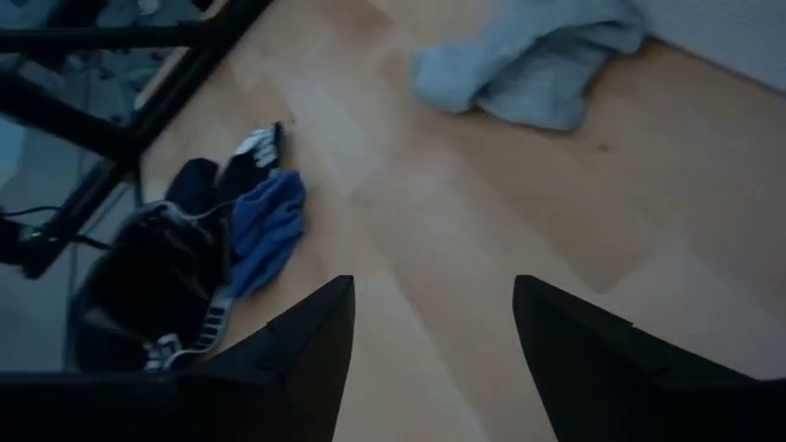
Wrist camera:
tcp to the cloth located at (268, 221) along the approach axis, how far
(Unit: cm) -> 20.4 centimeters in the pointing direction.
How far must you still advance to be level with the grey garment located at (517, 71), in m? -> Around 0.170 meters to go.
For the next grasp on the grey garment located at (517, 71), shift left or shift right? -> Right for the grey garment located at (517, 71).
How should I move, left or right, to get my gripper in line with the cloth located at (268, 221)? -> Pretty sure it's left.
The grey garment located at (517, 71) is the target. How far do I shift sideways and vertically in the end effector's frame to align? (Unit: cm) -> The gripper should go 6.6 centimeters to the right and 5.7 centimeters up.
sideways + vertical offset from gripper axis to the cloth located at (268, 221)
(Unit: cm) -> The sideways and vertical offset from the gripper's axis to the cloth located at (268, 221) is 11.3 centimeters to the left and 5.5 centimeters down.
